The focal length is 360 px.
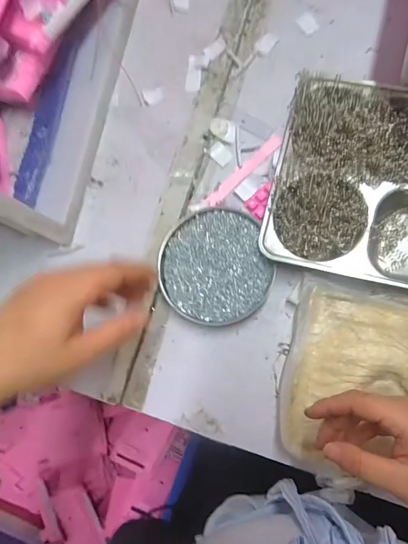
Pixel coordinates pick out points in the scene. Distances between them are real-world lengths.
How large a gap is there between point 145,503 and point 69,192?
2.347ft

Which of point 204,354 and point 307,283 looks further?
point 204,354

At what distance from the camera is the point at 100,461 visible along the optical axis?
35.95 inches

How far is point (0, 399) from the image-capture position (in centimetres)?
25.0

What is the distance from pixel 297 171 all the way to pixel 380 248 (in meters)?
0.127

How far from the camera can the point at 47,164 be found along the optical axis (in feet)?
1.656

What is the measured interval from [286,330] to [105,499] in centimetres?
78.0

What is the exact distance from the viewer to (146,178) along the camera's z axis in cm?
48.6

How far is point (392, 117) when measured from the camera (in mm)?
380

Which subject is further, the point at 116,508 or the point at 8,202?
the point at 116,508

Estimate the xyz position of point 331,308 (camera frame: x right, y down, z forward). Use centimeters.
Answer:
(13.9, 4.1, 36.8)

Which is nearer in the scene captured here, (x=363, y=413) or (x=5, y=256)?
(x=363, y=413)

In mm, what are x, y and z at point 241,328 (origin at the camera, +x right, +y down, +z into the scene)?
(47, 69, 417)

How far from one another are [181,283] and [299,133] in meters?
0.211

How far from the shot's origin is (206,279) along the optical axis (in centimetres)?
42.1

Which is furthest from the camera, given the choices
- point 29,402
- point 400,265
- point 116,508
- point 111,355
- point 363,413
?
point 29,402

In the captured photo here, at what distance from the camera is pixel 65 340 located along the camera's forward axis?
0.262 meters

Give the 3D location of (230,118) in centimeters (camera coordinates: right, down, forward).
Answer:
(3.8, -19.0, 47.7)

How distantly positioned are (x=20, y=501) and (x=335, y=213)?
1122 mm

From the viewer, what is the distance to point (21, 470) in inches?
38.91

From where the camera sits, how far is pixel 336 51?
1.517 ft

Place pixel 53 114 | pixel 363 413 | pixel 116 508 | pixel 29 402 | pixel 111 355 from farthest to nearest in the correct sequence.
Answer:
pixel 29 402 → pixel 116 508 → pixel 53 114 → pixel 111 355 → pixel 363 413

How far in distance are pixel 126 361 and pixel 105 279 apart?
0.617 feet
